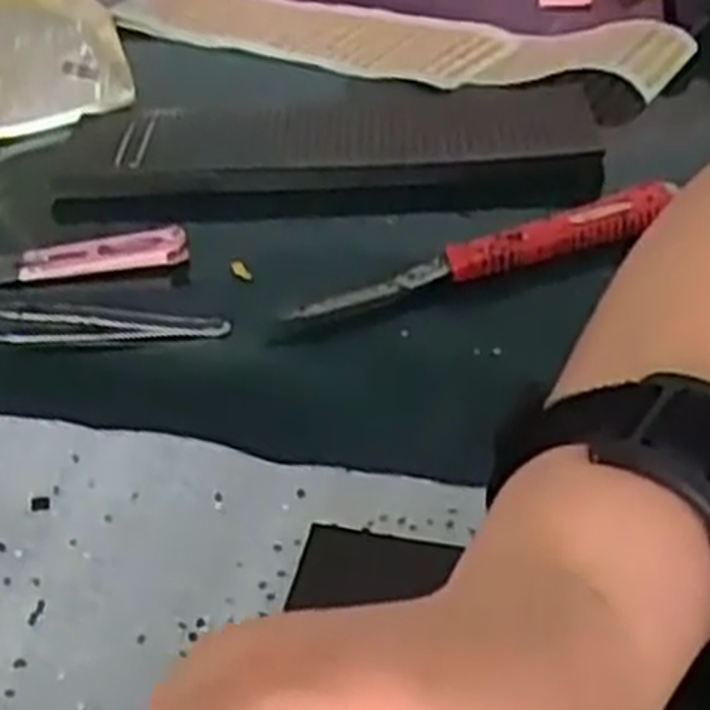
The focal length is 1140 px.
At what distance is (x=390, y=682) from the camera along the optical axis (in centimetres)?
18.9

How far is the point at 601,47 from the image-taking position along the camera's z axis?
634 mm

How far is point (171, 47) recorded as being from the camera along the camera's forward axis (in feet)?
2.312

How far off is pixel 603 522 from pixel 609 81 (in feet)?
1.315

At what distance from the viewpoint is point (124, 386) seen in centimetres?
42.5

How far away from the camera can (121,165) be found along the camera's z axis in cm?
53.7

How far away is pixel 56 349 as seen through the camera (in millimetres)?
429

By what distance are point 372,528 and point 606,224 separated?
7.76 inches

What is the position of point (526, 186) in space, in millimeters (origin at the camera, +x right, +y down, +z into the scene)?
(77, -75, 528)

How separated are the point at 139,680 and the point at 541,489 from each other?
4.40 inches

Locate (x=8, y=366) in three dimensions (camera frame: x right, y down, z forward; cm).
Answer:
(-13.2, 0.4, 42.9)

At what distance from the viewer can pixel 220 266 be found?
0.476 meters

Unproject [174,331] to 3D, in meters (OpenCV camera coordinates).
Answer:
(-0.068, -0.009, 0.429)

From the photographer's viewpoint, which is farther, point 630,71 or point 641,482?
point 630,71

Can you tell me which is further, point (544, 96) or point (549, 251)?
point (544, 96)

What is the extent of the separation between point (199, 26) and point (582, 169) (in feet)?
0.990

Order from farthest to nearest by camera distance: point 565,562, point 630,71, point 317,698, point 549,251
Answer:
point 630,71 > point 549,251 > point 565,562 > point 317,698

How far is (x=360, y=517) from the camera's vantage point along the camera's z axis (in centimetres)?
32.9

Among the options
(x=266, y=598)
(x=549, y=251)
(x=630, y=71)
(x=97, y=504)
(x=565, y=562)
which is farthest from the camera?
(x=630, y=71)

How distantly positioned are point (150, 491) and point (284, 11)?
460 millimetres

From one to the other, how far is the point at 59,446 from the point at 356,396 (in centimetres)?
10.7

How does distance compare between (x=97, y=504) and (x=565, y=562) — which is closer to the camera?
(x=565, y=562)

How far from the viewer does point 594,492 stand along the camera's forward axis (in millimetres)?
252
